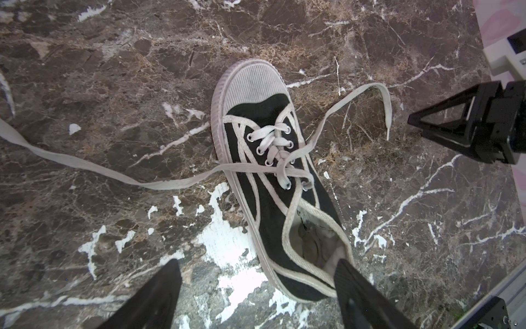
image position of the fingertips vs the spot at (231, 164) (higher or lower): lower
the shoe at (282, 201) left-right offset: right: 25 mm
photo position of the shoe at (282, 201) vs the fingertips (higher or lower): higher
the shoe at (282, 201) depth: 159 mm
